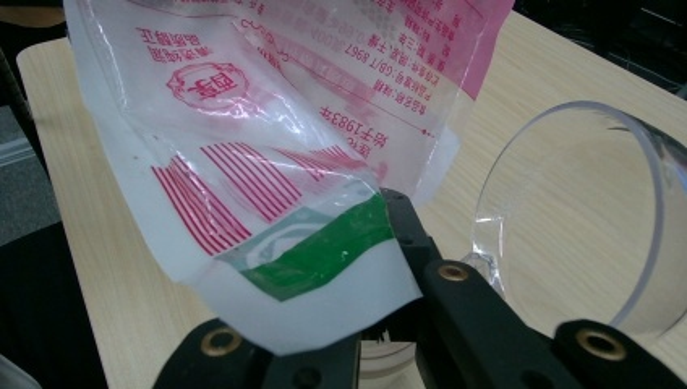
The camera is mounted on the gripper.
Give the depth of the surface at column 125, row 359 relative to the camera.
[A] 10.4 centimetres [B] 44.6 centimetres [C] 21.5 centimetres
C
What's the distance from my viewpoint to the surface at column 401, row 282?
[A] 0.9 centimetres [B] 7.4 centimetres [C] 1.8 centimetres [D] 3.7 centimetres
B
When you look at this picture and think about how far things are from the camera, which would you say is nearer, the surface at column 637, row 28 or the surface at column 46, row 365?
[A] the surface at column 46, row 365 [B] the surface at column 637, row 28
A
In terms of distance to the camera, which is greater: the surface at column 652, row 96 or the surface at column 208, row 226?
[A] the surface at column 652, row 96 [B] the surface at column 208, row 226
A
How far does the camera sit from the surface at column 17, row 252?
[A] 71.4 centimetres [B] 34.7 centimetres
B
